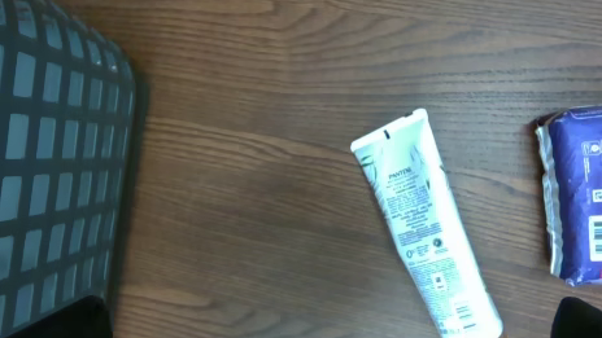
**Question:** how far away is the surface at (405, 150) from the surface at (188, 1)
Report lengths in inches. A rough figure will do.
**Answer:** 10

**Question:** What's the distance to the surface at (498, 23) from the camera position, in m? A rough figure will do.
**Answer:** 0.35

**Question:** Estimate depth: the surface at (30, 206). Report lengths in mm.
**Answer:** 268

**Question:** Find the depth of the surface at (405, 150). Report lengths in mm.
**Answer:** 340

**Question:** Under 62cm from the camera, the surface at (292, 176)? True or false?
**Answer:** True.

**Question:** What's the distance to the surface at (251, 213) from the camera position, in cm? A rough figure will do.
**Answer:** 40

